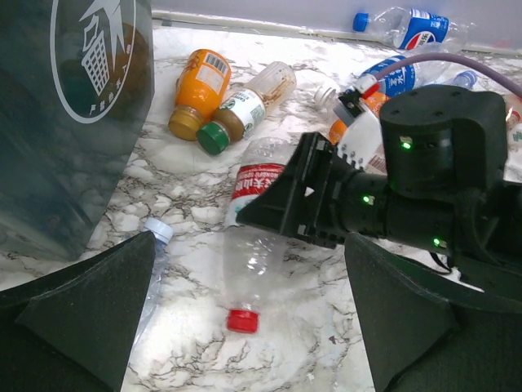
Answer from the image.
Operator: Consider the crushed orange bottle located at (336,130). Is the gold cap located at (185,122) to its right or its left in the image?
Robot: Left
Operator: fingertips past the gold cap located at (185,122) after moving the gripper 5.6 inches forward? Write 1 for yes and 0 for no.
Robot: 0
Operator: Tell me the move, in the camera's own directions (left/right, up/down, forward/back), that brings the gold cap located at (185,122) to where the orange juice bottle located at (204,81) is.
Robot: Right 0.8 inches, up 2.2 inches, forward 0.4 inches
Operator: Would the fingertips end up beyond the crushed orange bottle located at (336,130) if the gripper moved forward exactly 21 inches? Write 1 for yes and 0 for no.
Robot: 1
